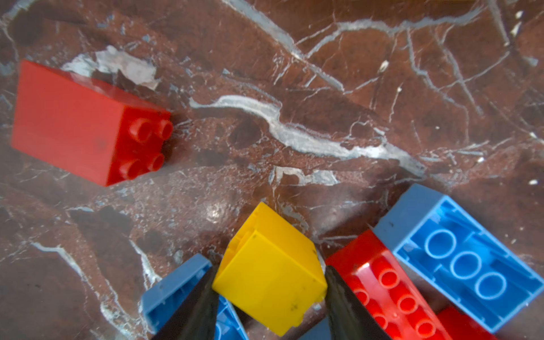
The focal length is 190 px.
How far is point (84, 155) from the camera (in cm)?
7.3
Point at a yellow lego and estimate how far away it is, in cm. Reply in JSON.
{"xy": [269, 278], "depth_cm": 8.0}
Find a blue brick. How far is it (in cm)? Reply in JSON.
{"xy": [435, 237], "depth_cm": 8.6}
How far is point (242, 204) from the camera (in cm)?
10.7
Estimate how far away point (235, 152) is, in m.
0.102
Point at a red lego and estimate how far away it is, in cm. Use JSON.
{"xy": [85, 126], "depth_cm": 7.0}
